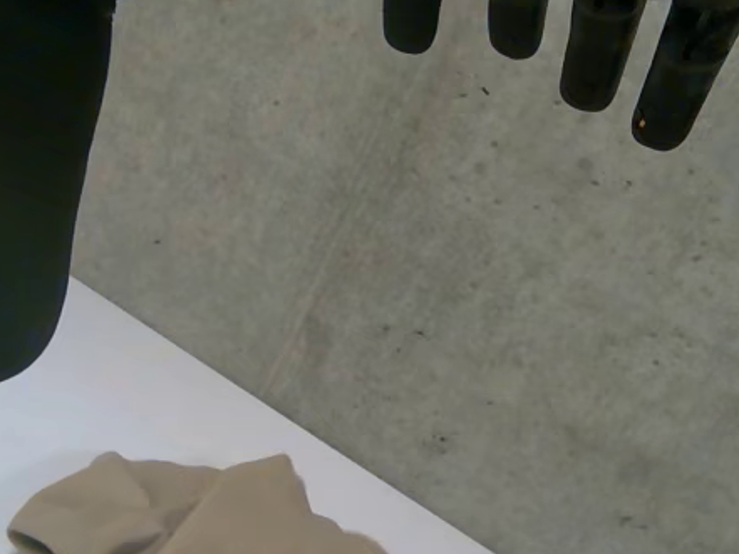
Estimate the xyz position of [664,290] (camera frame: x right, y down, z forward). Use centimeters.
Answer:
(28.8, 1.3, 63.7)

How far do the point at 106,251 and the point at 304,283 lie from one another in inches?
11.04

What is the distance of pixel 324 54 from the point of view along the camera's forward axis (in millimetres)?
746

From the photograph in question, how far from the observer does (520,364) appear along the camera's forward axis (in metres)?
0.685

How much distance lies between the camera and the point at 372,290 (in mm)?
736

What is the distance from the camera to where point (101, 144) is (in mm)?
851

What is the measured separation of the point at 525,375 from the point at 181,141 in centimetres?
49.0

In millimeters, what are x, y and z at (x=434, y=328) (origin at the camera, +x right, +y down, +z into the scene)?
(71, 56, 715)

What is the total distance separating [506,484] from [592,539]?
101mm

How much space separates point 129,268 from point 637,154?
2.002 feet

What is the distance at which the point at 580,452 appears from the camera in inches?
26.30

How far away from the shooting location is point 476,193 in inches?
27.34

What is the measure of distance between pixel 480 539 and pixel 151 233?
533mm

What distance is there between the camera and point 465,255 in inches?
27.59

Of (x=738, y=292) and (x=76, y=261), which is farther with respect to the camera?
(x=76, y=261)

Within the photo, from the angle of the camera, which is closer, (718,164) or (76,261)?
(718,164)

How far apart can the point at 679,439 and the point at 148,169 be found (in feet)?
2.223

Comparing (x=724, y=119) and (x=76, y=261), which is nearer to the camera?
(x=724, y=119)

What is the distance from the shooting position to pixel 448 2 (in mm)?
698

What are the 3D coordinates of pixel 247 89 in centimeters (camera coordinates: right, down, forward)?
(-14.2, -21.9, 77.9)

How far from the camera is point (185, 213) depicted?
81.3cm
